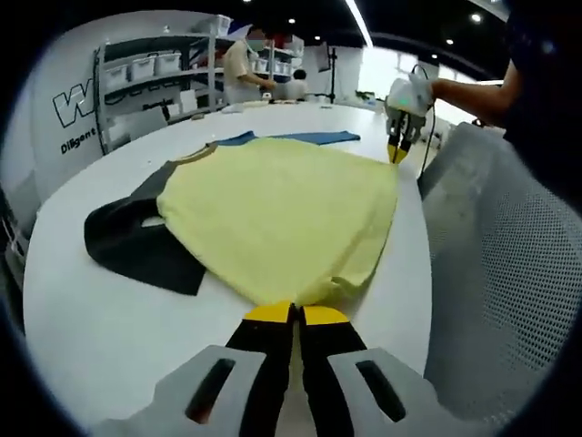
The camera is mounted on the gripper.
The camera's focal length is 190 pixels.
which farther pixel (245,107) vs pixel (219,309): pixel (245,107)
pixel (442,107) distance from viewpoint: 340 cm
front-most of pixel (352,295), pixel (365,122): pixel (352,295)
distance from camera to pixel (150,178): 28 cm
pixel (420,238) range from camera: 20 cm
